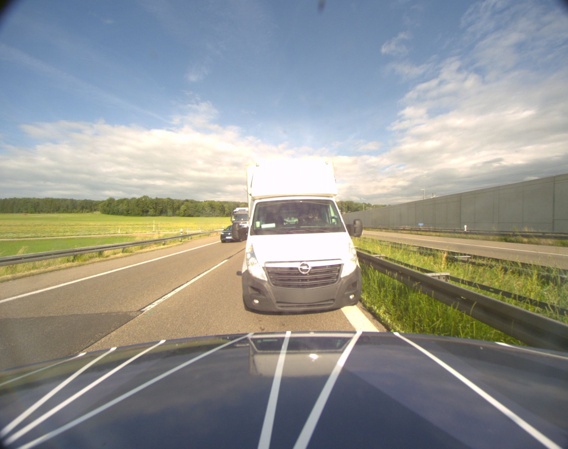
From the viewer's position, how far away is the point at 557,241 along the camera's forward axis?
1408cm

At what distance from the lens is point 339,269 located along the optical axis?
3.08m

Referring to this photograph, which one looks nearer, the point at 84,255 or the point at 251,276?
the point at 251,276

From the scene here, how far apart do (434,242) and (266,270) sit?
19.6 metres

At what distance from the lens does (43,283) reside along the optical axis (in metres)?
7.07

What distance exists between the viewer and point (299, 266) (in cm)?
300

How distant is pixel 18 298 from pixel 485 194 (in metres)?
37.7

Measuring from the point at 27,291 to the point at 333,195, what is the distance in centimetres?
909

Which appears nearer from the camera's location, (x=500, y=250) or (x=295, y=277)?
(x=295, y=277)

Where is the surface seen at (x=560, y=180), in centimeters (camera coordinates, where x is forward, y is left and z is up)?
(1818, -2479, 396)

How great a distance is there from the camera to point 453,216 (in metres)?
30.2

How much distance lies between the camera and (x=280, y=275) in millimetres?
3030

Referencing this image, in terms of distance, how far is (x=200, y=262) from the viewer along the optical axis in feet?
32.8

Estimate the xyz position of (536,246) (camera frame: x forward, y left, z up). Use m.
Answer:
(13.97, -17.43, -1.53)

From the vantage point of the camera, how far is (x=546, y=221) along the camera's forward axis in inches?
756

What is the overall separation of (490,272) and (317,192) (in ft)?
12.0

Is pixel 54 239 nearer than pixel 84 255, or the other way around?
pixel 84 255

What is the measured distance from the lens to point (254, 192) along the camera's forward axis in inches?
173

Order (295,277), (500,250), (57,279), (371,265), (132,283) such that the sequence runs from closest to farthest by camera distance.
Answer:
(295,277), (371,265), (132,283), (57,279), (500,250)

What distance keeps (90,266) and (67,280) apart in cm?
290

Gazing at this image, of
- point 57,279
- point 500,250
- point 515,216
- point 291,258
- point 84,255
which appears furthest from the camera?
point 515,216

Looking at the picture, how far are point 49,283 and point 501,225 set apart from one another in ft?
120

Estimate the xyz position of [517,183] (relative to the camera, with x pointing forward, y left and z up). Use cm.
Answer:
(2163, -2486, 433)
